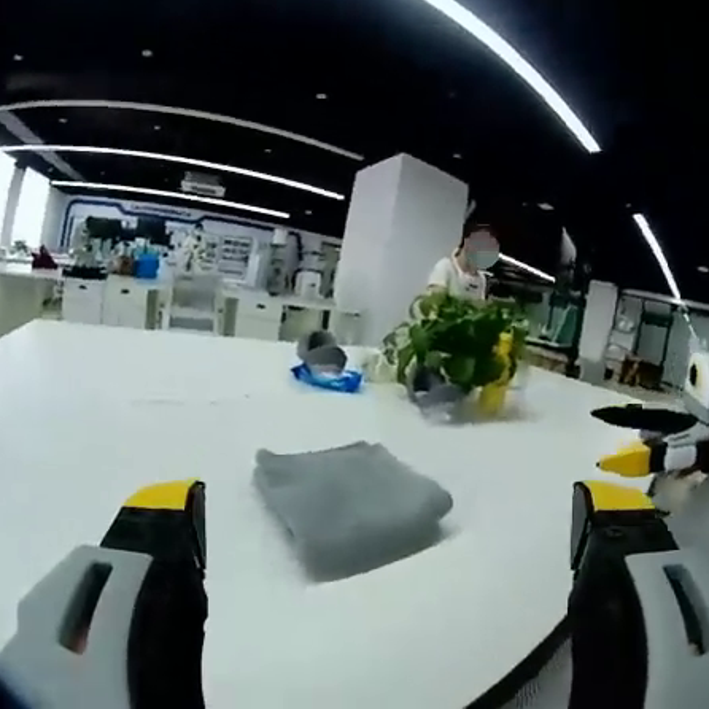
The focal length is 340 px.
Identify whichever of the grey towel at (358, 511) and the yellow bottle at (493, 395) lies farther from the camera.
The yellow bottle, by depth.

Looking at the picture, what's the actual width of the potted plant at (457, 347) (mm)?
Just about 367 mm.

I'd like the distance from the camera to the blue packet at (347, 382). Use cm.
80 cm or so.

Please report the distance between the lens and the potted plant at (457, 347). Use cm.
Estimated at 80 cm.

